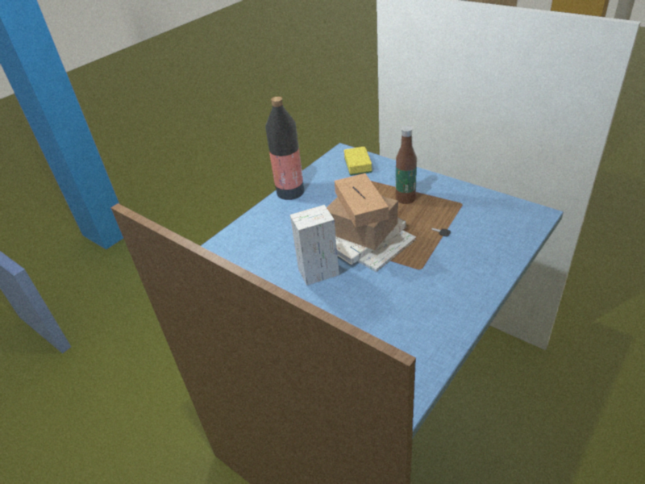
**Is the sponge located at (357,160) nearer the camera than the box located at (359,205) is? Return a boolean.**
false

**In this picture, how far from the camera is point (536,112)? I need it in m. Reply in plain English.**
From the lens, point (536,112) is about 1.65m away.

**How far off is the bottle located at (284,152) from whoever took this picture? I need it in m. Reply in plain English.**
In this image, the depth of the bottle located at (284,152) is roughly 1.53m.

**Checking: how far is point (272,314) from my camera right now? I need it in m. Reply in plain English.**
In this image, the depth of point (272,314) is roughly 1.02m.

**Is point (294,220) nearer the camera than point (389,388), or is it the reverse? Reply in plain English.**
Of point (294,220) and point (389,388), the one in front from the camera's view is point (389,388).

